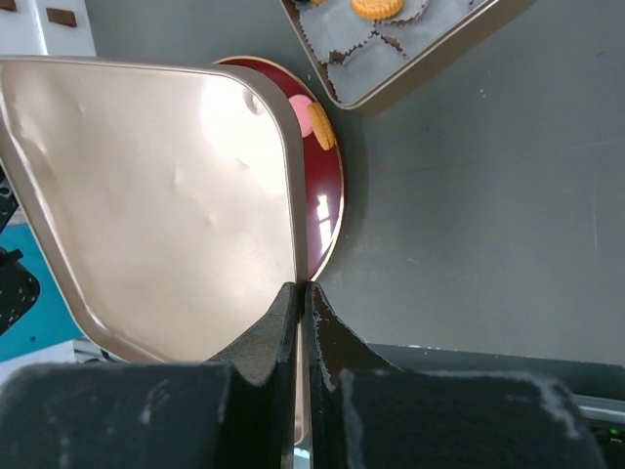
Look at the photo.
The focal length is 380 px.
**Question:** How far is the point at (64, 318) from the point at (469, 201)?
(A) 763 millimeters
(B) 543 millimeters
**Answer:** (A) 763 millimeters

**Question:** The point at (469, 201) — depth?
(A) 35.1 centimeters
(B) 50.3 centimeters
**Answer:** (A) 35.1 centimeters

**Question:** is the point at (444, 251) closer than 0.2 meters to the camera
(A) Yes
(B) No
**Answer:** (B) No

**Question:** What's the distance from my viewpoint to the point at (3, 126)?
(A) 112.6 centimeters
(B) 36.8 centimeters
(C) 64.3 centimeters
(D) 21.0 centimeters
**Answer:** (D) 21.0 centimeters

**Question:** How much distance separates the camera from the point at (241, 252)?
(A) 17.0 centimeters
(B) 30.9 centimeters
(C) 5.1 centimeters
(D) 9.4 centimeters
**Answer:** (A) 17.0 centimeters

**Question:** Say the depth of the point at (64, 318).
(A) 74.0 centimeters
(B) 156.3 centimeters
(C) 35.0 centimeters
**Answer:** (A) 74.0 centimeters

